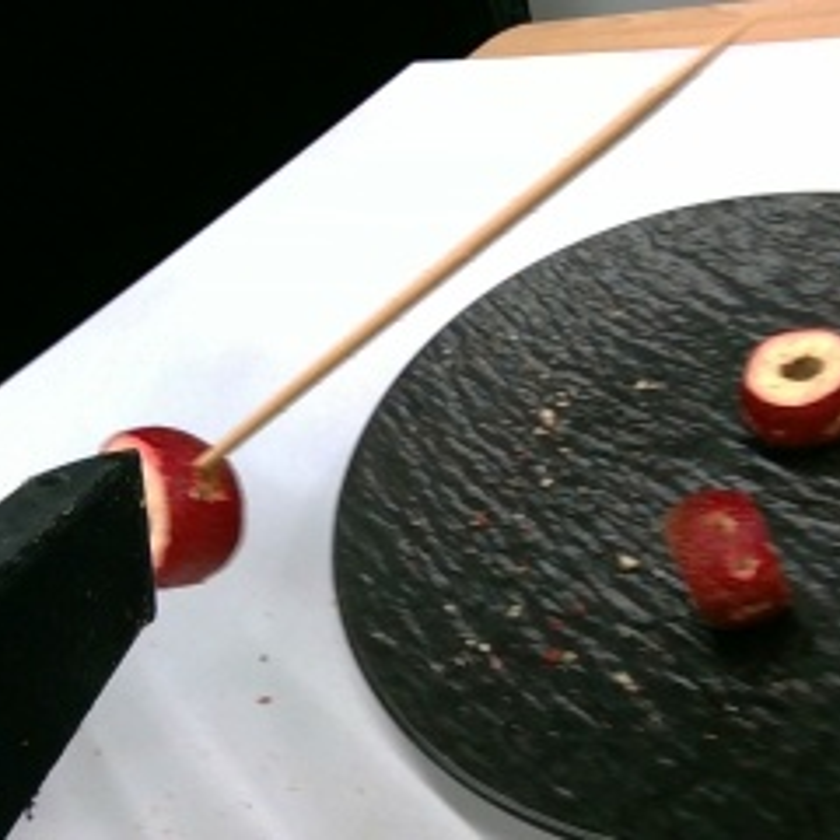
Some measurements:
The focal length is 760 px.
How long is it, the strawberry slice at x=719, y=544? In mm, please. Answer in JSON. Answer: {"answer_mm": 30}
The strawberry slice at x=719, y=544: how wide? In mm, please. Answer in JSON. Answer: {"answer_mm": 18}
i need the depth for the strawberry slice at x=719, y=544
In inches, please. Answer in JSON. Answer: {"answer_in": 6.2}
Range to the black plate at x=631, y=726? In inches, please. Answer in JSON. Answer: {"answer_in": 6.3}
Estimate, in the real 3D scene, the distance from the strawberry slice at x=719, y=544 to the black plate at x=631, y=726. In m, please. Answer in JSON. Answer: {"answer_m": 0.043}
